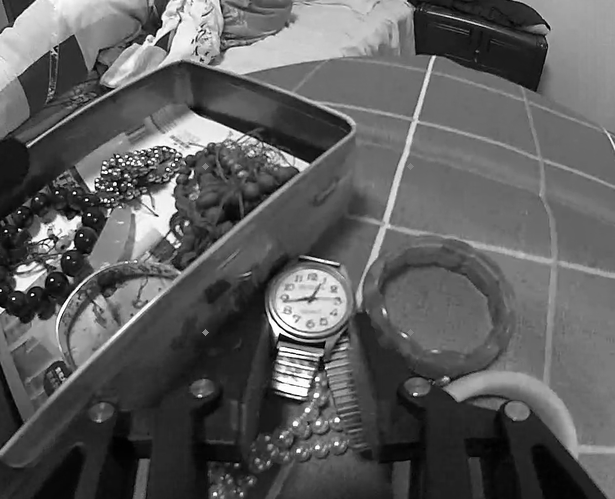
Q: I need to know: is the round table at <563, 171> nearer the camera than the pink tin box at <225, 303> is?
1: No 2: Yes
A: 1
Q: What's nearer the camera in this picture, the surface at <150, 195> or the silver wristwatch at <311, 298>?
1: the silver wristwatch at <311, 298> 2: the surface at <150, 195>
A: 1
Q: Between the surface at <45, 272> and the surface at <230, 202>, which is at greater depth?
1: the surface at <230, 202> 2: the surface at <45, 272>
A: 2
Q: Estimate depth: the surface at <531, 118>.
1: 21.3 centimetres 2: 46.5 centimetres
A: 1
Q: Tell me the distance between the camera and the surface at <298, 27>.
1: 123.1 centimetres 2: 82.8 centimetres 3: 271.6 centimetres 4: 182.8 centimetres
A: 2
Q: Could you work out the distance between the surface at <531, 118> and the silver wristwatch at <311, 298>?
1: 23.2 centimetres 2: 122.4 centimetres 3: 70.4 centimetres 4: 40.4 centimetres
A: 1
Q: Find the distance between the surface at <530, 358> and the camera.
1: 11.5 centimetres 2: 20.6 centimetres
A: 1
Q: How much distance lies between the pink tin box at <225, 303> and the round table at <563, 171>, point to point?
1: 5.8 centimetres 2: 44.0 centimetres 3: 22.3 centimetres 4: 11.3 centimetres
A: 3
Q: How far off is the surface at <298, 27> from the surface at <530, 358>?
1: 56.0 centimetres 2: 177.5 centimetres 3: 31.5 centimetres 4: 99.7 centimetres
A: 4
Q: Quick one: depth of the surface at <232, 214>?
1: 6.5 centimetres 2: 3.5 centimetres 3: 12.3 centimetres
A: 3
